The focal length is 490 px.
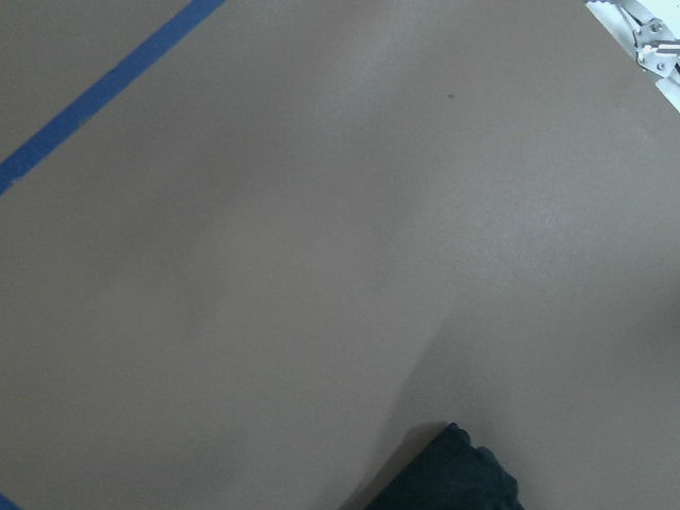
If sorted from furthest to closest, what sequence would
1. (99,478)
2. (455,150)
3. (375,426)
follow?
(455,150)
(375,426)
(99,478)

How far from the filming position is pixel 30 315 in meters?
0.205

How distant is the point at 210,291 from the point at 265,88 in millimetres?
102

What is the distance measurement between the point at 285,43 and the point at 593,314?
0.226 metres

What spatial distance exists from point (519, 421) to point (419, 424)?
5.8 centimetres

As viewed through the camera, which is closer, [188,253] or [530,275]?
[188,253]

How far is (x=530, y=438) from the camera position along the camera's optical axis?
265mm

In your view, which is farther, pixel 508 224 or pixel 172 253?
pixel 508 224

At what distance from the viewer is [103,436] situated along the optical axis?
0.208 metres

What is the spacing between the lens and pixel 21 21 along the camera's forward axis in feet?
0.705

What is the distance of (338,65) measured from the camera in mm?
255

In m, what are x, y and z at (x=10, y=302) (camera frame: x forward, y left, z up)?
(0.203, 0.136, -0.020)

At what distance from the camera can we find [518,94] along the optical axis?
0.285 m

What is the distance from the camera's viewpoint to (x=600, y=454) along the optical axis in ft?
0.908

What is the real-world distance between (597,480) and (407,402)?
4.92 inches

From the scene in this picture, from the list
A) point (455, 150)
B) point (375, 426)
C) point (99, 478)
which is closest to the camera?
point (99, 478)

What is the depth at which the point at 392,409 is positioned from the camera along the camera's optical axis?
245 mm

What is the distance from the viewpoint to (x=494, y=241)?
0.890 ft

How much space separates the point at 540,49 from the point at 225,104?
18.8 cm

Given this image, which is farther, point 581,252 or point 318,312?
point 581,252

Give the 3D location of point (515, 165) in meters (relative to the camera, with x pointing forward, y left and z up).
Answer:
(0.280, -0.099, 0.050)

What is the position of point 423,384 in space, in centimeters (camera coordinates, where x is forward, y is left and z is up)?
(25.1, -4.2, -6.6)

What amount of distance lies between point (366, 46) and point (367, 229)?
9.7 cm
